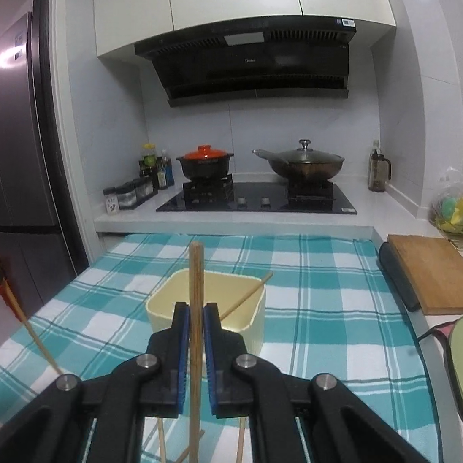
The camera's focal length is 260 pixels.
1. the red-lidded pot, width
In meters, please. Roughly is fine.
Approx. 0.20 m
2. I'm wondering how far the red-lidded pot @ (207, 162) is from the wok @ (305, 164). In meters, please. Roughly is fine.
Approx. 0.39 m
